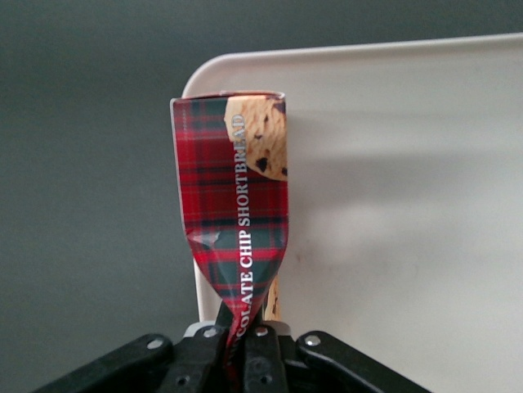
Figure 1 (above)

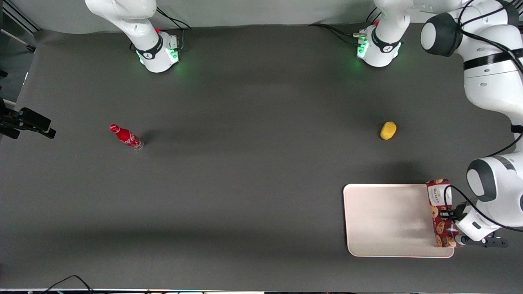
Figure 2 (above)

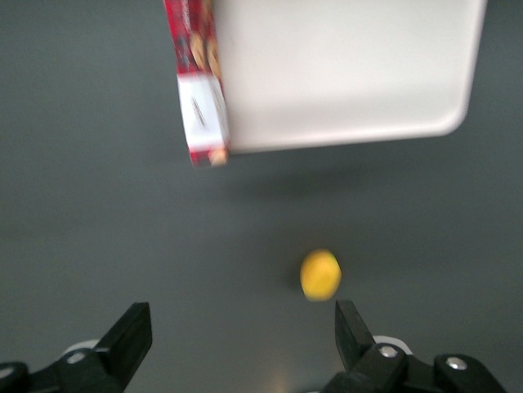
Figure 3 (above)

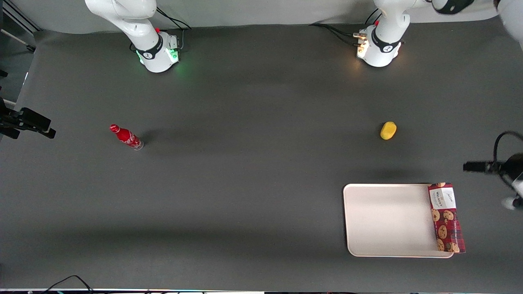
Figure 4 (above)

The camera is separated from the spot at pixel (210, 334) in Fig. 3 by 54.8 centimeters.
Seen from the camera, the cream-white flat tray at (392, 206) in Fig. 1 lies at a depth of 21.1 centimeters.
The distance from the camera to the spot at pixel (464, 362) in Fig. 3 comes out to 9.4 centimeters.
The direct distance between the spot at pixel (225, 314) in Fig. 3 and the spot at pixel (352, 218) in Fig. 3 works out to 26.6 centimeters.
